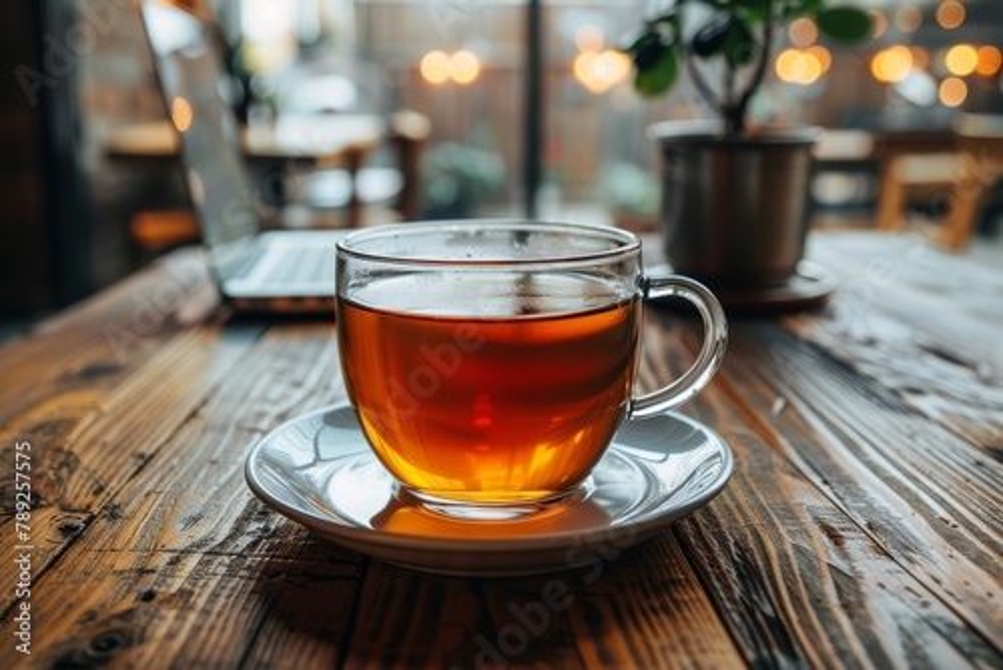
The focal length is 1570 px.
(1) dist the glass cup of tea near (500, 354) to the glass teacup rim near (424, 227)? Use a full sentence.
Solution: The segment joining the glass cup of tea near (500, 354) and the glass teacup rim near (424, 227) has a length of 80 millimeters.
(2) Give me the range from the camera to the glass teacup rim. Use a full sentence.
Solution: The camera is separated from the glass teacup rim by 530 millimeters.
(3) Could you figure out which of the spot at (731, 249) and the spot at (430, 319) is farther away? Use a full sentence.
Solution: Of the two, the spot at (731, 249) and the spot at (430, 319), the farther is the spot at (731, 249).
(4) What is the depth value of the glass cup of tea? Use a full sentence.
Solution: The glass cup of tea sits 468 millimeters from the camera.
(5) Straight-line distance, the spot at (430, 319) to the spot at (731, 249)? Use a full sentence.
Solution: In the real scene, the spot at (430, 319) and the spot at (731, 249) are separated by 341 millimeters, point to point.
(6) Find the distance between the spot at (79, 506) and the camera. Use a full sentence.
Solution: The z-distance from the camera to the spot at (79, 506) is 511 millimeters.
